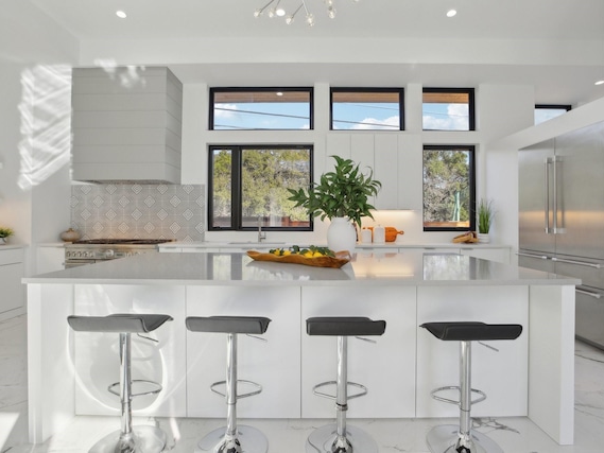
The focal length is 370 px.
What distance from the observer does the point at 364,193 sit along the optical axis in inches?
110

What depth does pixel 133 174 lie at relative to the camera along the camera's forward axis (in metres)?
4.67

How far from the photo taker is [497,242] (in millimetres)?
4833

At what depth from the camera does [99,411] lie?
7.44 feet

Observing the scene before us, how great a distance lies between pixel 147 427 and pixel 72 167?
3.75m

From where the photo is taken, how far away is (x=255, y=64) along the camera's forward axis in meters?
4.52

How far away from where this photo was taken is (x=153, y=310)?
223 cm

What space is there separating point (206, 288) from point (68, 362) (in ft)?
3.00

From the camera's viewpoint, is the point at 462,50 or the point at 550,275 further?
the point at 462,50

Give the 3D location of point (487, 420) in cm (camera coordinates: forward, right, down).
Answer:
(223, 111, 116)

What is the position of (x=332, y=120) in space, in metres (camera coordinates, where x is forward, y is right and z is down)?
(5.17, 0.42, -1.46)

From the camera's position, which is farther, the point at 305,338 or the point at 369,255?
the point at 369,255

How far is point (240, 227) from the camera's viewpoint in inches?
204

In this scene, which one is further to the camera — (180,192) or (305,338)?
(180,192)

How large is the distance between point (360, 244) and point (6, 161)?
424 centimetres

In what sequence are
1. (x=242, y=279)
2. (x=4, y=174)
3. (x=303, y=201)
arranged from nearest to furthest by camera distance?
(x=242, y=279) < (x=303, y=201) < (x=4, y=174)

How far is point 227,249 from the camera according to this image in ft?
15.0

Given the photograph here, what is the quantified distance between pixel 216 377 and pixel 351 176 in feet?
5.38

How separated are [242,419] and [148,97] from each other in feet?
13.0

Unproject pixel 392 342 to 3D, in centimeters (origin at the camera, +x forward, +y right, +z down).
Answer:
(223, 54, 69)

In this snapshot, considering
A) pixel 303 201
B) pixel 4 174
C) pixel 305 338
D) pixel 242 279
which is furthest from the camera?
pixel 4 174

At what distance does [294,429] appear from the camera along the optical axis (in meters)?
2.14

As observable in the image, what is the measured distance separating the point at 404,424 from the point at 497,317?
83 centimetres
